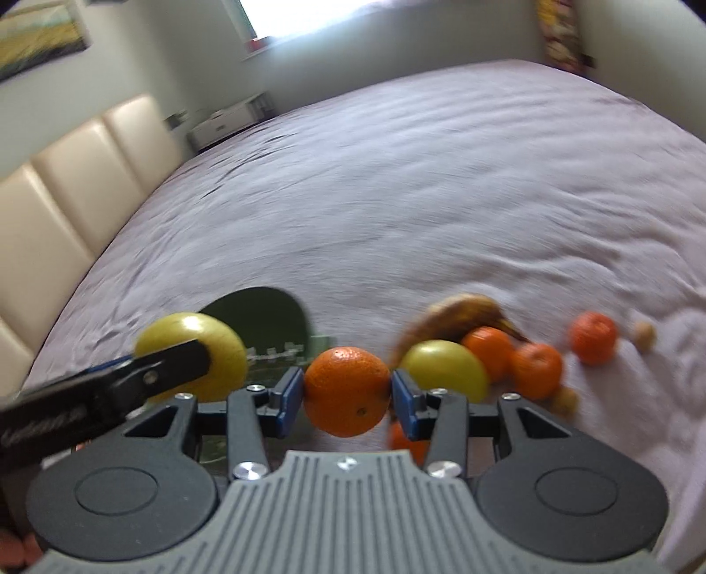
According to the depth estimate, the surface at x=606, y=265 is 295mm from the camera.
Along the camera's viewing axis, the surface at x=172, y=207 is 1053mm out.
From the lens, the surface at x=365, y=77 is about 1893mm away.
